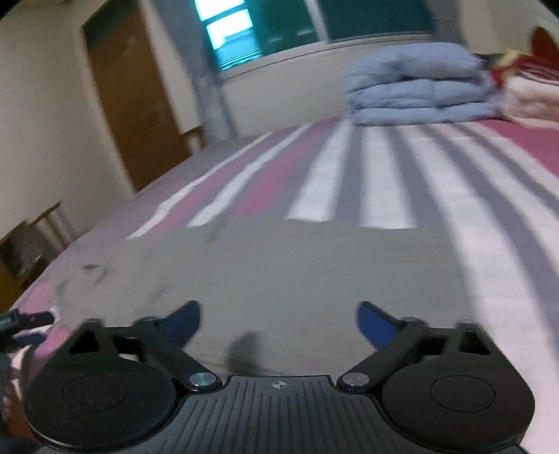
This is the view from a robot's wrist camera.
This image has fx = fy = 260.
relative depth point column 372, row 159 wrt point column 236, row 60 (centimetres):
-101.1
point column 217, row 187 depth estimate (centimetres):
61.2
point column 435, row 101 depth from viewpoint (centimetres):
63.2
